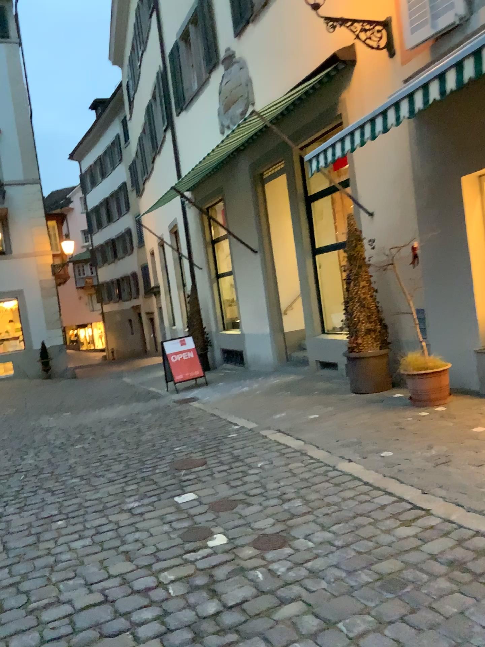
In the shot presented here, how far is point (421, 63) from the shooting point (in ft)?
12.6

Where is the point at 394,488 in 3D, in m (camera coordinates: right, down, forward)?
(0.99, 1.11, 3.47)

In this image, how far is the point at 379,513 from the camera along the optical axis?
3.14m

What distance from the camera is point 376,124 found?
431 cm

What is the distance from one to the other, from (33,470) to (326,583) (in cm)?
334

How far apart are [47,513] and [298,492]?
5.76 feet

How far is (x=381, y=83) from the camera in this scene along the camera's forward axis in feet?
14.3

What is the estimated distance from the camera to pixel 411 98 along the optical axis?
3.85m

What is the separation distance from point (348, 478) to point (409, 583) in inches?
57.3

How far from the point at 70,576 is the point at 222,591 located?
2.84 feet

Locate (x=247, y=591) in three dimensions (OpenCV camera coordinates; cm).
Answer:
(3, 127, 247)

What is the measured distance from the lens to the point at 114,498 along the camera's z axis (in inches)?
156

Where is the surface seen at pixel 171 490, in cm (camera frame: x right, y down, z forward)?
(-52, 129, 399)

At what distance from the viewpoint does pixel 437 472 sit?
11.7 ft

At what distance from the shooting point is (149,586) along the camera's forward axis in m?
2.61

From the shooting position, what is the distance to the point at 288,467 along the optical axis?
166 inches
